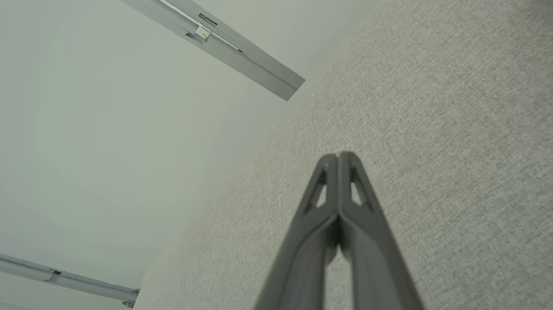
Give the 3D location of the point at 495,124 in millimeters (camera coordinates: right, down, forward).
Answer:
(114, -15, 160)

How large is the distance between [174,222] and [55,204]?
1.039ft

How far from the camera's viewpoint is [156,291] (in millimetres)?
576

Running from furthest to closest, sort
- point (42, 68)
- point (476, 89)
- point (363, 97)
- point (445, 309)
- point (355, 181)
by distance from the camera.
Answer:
point (42, 68) → point (363, 97) → point (476, 89) → point (445, 309) → point (355, 181)

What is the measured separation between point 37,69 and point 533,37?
0.871m

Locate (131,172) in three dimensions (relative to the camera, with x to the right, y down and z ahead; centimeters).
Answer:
(-37.3, 4.4, 94.6)

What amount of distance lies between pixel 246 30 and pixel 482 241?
25.22 inches

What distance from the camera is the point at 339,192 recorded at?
0.280 feet

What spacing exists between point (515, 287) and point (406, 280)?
10.4 cm

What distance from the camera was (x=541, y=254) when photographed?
0.404ft

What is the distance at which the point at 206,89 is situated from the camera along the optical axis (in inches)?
30.84

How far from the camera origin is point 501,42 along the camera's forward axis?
6.96 inches

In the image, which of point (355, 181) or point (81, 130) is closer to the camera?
point (355, 181)

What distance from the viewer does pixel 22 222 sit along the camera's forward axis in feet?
3.459

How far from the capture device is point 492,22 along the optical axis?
0.188 meters

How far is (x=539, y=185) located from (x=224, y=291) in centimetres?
29.2

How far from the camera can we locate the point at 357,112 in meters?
0.275

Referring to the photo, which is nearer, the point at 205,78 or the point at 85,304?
the point at 205,78

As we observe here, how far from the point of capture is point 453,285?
150 mm

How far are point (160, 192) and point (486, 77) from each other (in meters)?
0.943

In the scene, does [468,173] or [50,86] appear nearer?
[468,173]

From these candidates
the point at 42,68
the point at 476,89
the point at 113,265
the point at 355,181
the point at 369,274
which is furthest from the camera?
the point at 113,265

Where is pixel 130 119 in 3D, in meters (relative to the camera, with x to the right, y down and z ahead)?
(-0.336, -0.083, 0.835)
